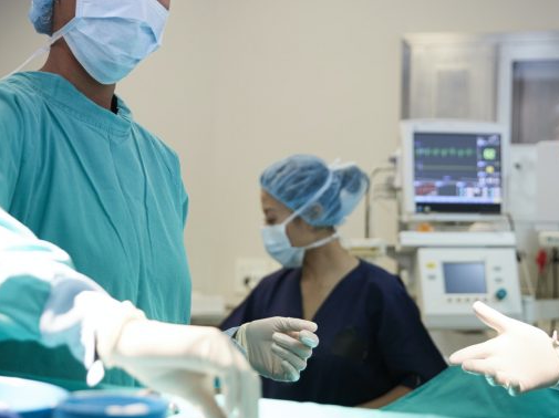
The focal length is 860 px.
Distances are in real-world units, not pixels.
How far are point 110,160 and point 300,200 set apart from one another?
1658 mm

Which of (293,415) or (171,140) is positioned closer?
(293,415)

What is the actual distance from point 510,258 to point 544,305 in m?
0.28

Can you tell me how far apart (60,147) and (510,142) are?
3.58 meters

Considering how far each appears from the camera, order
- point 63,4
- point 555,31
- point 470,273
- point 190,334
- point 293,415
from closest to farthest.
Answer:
point 190,334 < point 293,415 < point 63,4 < point 470,273 < point 555,31

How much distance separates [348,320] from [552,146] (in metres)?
1.40

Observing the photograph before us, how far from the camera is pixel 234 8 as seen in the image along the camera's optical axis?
4.92 meters

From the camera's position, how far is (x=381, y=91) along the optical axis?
4.67 metres

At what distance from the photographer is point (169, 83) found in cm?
443

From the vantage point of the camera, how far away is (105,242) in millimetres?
1320

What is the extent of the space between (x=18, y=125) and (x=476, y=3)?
12.3 ft

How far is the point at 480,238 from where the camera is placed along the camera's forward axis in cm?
351

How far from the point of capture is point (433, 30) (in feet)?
15.1

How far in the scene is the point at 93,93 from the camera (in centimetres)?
150

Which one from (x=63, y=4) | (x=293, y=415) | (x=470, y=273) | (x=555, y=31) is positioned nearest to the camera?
(x=293, y=415)

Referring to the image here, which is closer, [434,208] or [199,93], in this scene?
[434,208]

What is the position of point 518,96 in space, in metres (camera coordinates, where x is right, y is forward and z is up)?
(1.28, 4.54, 0.60)

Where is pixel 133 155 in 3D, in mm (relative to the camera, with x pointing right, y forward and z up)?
(-249, 1487, 92)

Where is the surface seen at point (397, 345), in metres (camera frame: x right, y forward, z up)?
(0.37, 2.65, -0.43)

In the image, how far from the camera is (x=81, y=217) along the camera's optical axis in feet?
4.28

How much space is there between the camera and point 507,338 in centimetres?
147

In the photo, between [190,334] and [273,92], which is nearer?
[190,334]

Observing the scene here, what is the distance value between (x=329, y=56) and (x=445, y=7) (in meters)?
0.69
